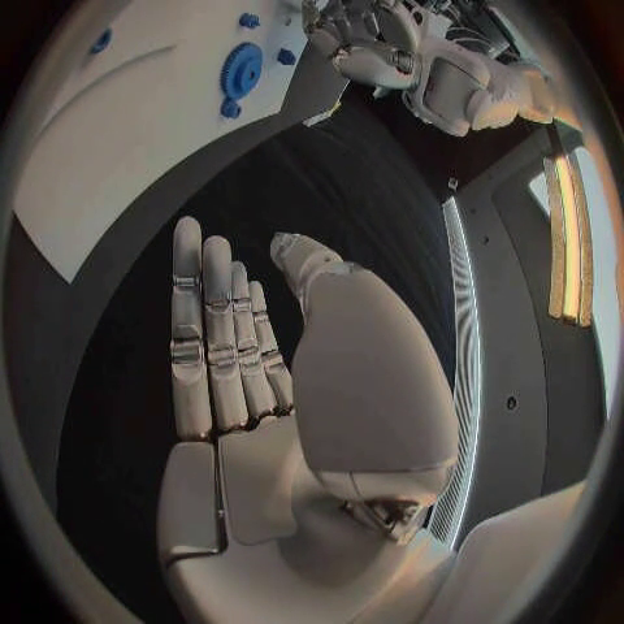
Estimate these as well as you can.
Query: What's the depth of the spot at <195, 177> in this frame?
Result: 19.4 centimeters
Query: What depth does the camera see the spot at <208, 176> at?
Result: 22.2 centimeters
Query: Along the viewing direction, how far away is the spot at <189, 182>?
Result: 18.8 centimeters
